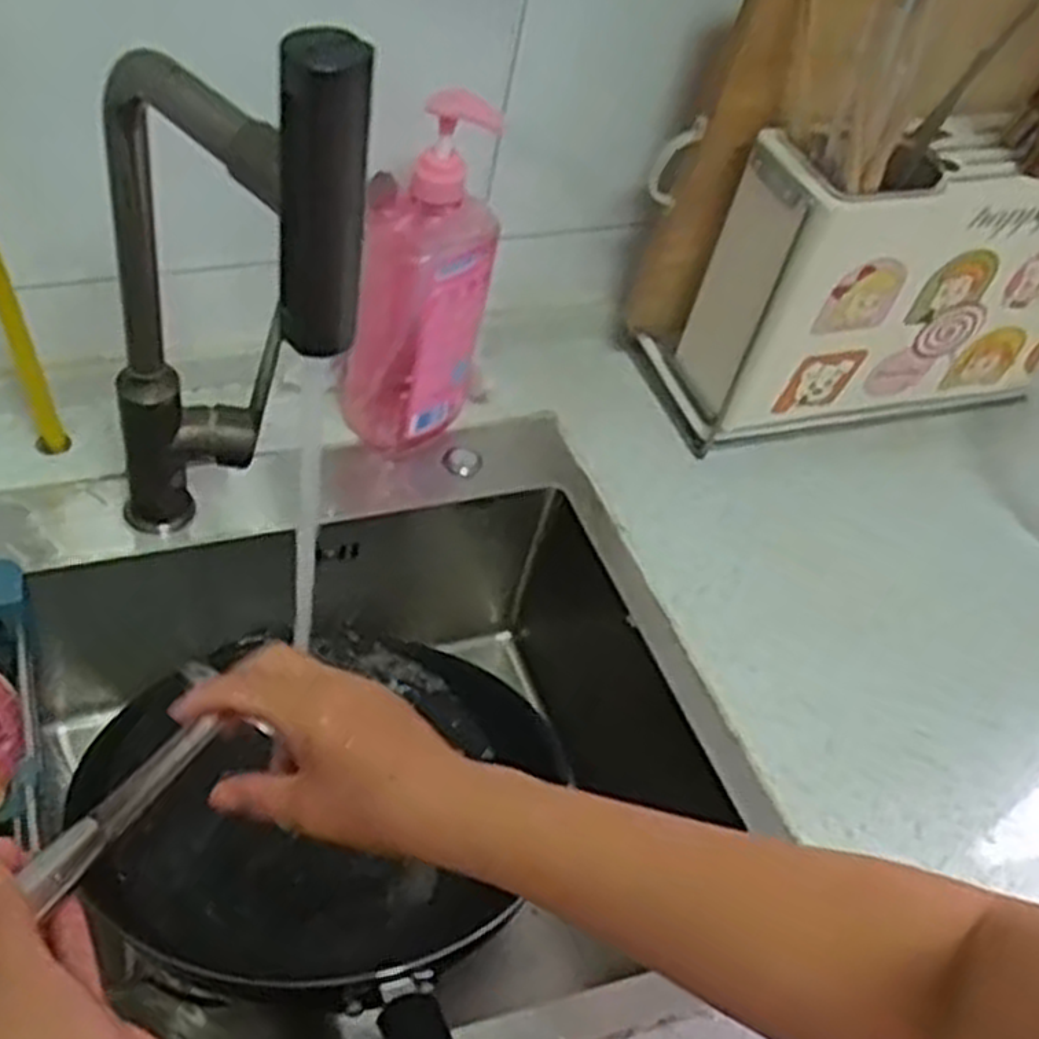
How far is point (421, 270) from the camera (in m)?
0.724
